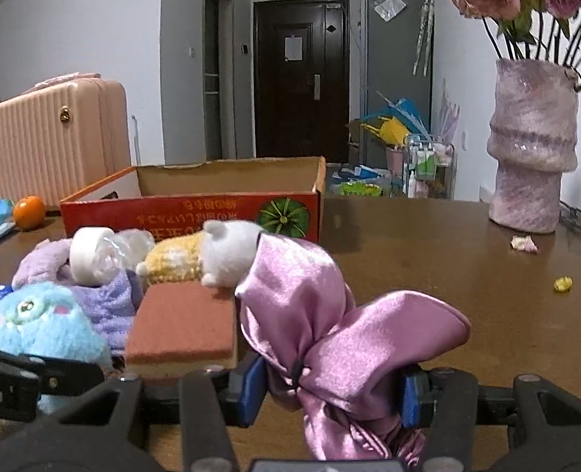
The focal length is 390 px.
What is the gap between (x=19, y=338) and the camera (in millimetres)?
170

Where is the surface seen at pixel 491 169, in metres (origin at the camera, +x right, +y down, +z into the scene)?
(0.746, -0.262, 1.331)

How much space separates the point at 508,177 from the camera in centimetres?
48.8

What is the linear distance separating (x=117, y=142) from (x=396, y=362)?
70.3 centimetres

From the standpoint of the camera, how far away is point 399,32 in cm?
266.7

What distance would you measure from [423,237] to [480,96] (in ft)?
4.33

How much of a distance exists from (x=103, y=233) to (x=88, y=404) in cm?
32.5

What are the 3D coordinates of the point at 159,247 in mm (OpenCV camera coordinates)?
(-115, 9, 332)

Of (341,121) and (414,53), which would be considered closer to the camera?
(414,53)

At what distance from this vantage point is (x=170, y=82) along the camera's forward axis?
285.5 cm

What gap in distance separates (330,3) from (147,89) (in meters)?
2.75

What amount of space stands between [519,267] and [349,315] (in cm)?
34.7

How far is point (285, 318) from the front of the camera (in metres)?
0.12

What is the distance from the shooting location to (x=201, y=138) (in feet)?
11.71

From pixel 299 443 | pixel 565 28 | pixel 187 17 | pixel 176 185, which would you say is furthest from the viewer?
pixel 187 17

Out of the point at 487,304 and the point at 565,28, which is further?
the point at 565,28

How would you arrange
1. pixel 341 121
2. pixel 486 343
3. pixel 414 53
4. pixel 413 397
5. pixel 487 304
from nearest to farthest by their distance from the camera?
pixel 413 397 < pixel 486 343 < pixel 487 304 < pixel 414 53 < pixel 341 121

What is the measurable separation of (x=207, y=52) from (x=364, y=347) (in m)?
4.08

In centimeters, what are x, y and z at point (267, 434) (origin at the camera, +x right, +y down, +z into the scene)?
(-1.5, 11.0, 20.1)

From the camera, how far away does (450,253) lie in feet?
1.39

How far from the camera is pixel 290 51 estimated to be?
14.888 ft

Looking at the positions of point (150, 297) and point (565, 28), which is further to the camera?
point (565, 28)

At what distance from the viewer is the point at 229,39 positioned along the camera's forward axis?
394.7cm
